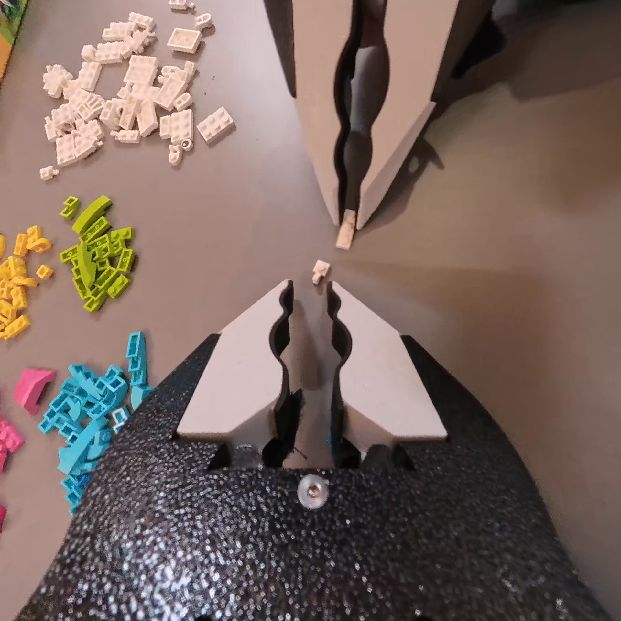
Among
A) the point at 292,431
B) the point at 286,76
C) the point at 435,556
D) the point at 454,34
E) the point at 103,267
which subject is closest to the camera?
the point at 435,556

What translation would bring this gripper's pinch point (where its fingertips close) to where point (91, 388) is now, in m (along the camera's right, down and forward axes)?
(-0.137, 0.064, 0.011)

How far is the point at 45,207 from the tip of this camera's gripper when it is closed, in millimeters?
226

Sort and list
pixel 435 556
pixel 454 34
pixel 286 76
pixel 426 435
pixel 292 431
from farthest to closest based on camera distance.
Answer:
pixel 292 431 → pixel 286 76 → pixel 454 34 → pixel 426 435 → pixel 435 556

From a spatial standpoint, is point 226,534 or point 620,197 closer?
point 226,534

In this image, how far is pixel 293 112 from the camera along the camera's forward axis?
7.09 inches

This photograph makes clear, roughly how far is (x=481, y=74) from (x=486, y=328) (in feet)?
0.51

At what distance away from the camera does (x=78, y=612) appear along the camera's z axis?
37mm

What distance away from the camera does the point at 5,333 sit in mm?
186

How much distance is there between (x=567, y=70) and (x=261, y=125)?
0.19 m

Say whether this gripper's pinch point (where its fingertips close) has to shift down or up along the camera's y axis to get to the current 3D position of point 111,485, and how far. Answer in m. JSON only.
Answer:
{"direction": "down", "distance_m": 0.051}

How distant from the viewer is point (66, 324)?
0.604ft

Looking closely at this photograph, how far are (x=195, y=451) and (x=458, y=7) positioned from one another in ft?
0.54

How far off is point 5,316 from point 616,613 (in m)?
0.39

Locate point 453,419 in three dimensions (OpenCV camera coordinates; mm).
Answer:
(37, 28, 67)

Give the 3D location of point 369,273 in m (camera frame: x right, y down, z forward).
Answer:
(0.035, -0.022, 0.153)

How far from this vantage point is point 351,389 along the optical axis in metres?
0.07

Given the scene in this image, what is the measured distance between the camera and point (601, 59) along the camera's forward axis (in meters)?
0.15

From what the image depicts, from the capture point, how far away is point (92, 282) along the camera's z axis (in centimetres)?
17.5

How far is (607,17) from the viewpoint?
5.98 inches

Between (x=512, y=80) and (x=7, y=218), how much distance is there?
0.38 meters

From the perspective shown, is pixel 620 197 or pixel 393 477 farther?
pixel 620 197

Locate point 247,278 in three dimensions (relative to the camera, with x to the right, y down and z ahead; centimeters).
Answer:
(-4.0, -2.1, 16.7)

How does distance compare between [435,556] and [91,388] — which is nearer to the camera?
[435,556]

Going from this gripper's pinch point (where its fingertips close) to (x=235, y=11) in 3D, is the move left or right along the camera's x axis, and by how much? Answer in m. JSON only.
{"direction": "left", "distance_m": 0.059}

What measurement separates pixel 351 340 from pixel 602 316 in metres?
0.14

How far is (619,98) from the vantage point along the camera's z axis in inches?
5.66
